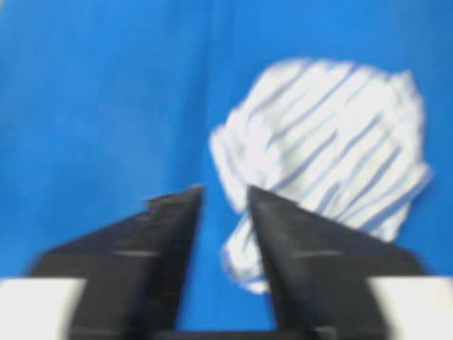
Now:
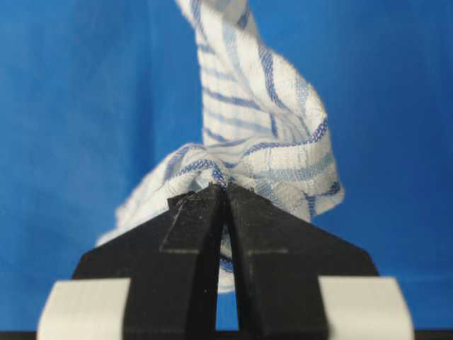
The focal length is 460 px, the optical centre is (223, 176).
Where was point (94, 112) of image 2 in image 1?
[150, 68]
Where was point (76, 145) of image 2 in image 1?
[126, 98]
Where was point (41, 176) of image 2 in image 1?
[84, 125]
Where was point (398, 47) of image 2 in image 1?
out of view
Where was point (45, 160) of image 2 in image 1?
[91, 110]
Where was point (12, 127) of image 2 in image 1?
[63, 76]
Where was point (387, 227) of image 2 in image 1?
out of view
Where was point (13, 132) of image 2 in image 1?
[63, 81]
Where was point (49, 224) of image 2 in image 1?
[85, 173]
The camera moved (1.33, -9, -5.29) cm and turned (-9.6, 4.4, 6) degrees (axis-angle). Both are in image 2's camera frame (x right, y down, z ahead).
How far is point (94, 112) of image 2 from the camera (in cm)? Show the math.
Match in image 1: (150, 68)
Lens distortion: small
With the camera's turn undone = (150, 68) rotated by (9.6, -4.4, -6) degrees = (92, -9)
Disparity in y = -9 - 112 = -121 px
Pixels from centre = -9 - 176 = -185 px
Depth = (focal length * move down - pixels from centre * move ahead) / disparity = (460 * (-9) - (-185) * (-5.29)) / (-121) = (-4140 - 978.65) / (-121) = -5118.65 / (-121) = 42.3 cm
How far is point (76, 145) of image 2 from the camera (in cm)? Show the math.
Match in image 1: (126, 98)
Lens distortion: small
With the camera's turn undone = (126, 98) rotated by (9.6, -4.4, -6) degrees = (71, 27)
Disparity in y = 27 - 145 = -118 px
Pixels from centre = 27 - 176 = -149 px
Depth = (focal length * move down - pixels from centre * move ahead) / disparity = (460 * (-9) - (-149) * (-5.29)) / (-118) = (-4140 - 788.21) / (-118) = -4928.21 / (-118) = 41.8 cm
